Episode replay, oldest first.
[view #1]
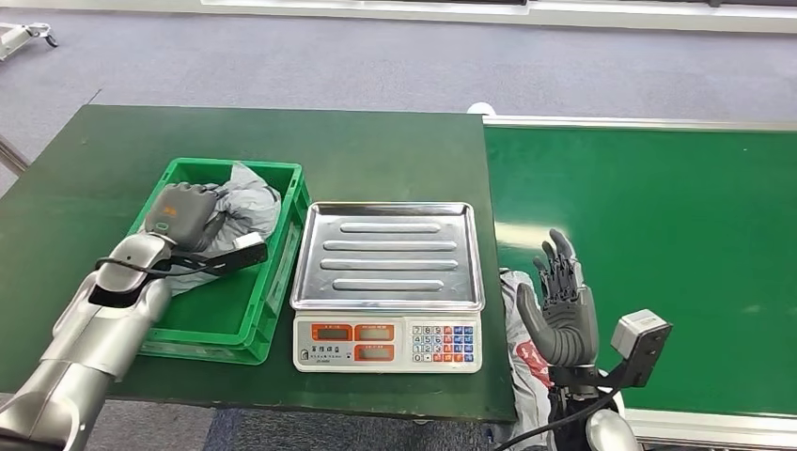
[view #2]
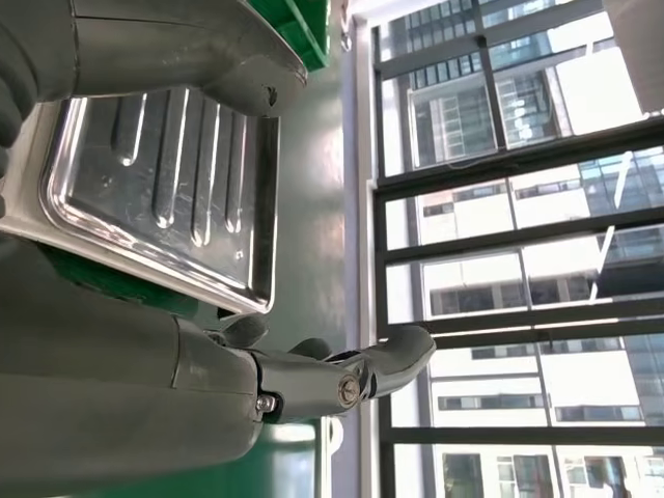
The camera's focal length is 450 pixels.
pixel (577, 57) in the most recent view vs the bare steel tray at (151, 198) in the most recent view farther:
Pixel (577, 57) in the most recent view.
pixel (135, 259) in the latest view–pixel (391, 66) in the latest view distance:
14.5ft.
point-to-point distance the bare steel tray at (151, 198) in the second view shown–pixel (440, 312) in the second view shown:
10.6ft.
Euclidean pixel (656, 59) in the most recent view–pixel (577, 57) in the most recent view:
1.9ft.
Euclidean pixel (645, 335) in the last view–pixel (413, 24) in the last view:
10.7ft.
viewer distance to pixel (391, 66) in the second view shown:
14.0ft.
